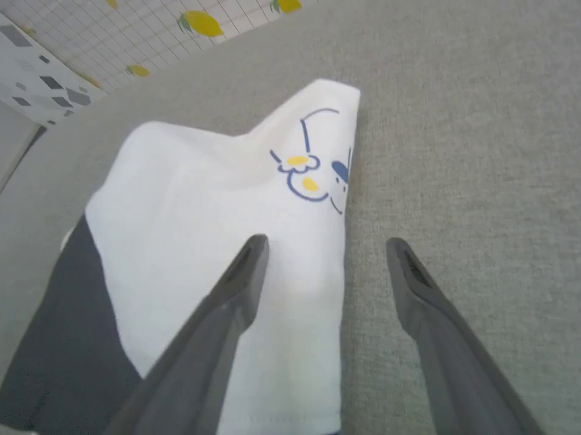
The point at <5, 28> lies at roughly 98 cm from the camera.
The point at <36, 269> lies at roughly 29 cm from the camera.
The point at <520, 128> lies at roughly 13 cm from the camera.
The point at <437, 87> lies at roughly 16 cm from the camera.
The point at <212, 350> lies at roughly 7 cm from the camera.
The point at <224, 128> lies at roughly 24 cm from the camera.
